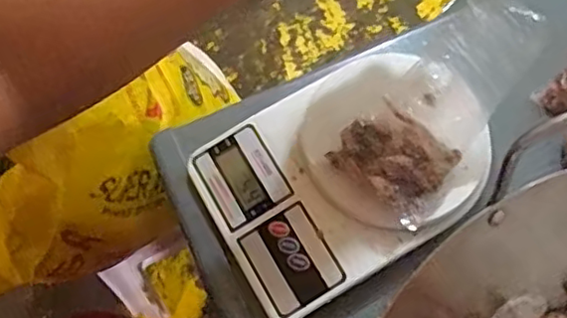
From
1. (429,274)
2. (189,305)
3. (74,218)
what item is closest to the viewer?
(429,274)

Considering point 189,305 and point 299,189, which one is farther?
point 189,305

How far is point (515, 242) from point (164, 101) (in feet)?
1.094

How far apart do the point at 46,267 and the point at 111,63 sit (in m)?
0.322

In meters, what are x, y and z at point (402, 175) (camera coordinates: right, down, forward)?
(0.082, 0.011, 0.438)

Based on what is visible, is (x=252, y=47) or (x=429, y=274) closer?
(x=429, y=274)

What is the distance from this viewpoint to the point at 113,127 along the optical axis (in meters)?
0.454

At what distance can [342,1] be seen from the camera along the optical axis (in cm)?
153.0

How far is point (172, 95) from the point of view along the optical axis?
61.4 cm

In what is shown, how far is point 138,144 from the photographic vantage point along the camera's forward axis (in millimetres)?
504

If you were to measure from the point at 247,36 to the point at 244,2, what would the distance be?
0.078m

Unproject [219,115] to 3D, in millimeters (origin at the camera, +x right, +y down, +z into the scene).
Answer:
(-54, -36, 532)

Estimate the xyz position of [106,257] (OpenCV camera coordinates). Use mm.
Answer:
(-182, 102, 659)

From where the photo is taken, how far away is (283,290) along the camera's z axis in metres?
0.460

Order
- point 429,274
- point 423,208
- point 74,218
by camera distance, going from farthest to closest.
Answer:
point 74,218 > point 423,208 > point 429,274

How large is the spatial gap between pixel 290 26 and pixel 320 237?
1104mm

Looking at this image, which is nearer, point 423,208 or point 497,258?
point 497,258

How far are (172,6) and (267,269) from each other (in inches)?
8.57

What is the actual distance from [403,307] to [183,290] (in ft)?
3.079

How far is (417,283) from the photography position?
1.290ft

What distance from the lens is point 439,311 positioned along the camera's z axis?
1.305ft

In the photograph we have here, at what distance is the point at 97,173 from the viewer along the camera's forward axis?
0.479 meters

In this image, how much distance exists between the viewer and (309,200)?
0.475 metres
